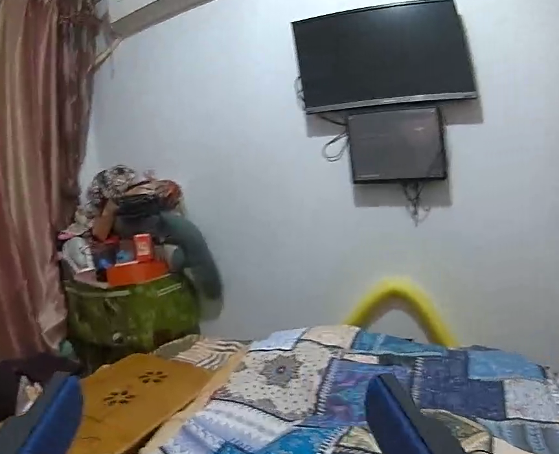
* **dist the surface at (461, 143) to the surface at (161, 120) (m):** 1.5
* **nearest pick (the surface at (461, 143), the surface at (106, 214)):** surface at (461, 143)
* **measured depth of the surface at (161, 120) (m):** 2.0
